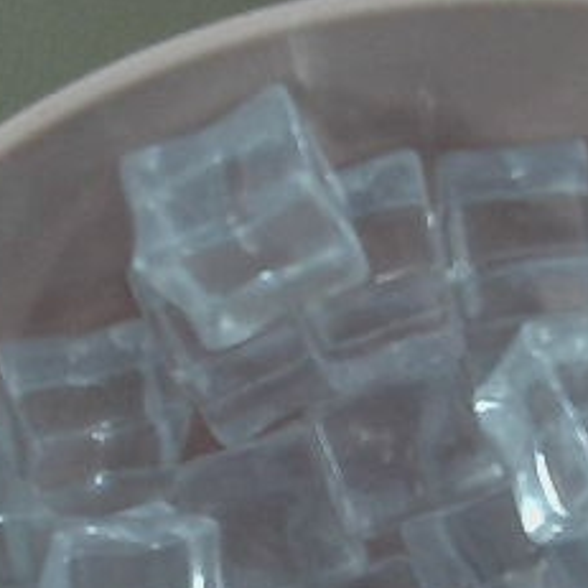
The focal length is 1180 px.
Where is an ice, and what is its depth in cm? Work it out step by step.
Location: (243, 235)
Edge pixels: (134, 271), (334, 177)
Size in the image = √((334 − 134)² + (271 − 177)²) = 221 px
Physical size ≈ 2.8 cm
Distance from the camera = focal length × physical size ÷ size in the image = 1180 × 2.8 ÷ 221 = 15.0 cm
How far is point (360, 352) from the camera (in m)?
0.158
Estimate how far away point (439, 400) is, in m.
0.157
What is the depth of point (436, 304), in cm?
15.6
